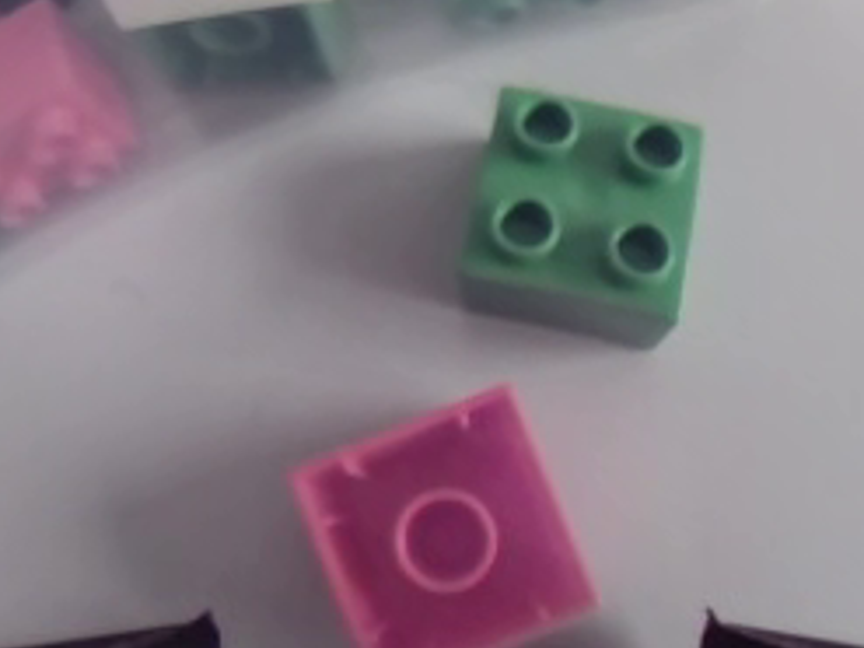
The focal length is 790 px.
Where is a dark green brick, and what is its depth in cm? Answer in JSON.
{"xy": [585, 183], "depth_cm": 10.7}
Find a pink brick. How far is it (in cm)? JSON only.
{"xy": [432, 509], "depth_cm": 10.4}
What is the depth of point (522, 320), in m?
0.122
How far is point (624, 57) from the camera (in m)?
0.129
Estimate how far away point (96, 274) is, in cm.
12.9
